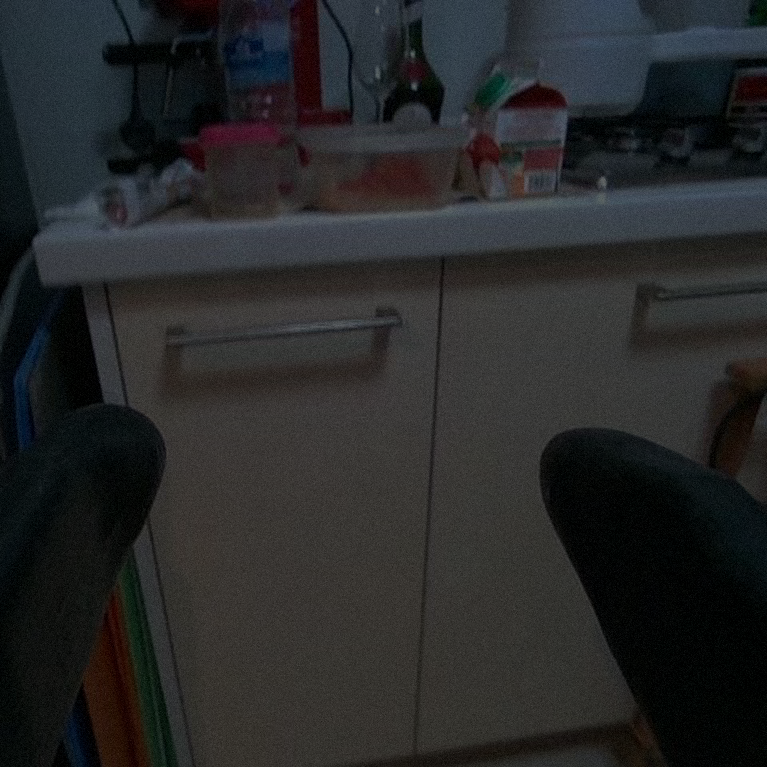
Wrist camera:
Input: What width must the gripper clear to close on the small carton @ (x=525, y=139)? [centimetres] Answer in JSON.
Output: {"estimate_cm": 7.9}
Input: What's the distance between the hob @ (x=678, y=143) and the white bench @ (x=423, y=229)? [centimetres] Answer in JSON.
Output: {"estimate_cm": 28.5}
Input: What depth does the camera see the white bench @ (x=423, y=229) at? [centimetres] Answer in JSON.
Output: {"estimate_cm": 53.0}
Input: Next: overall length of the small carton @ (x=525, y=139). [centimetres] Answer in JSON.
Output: {"estimate_cm": 11.4}
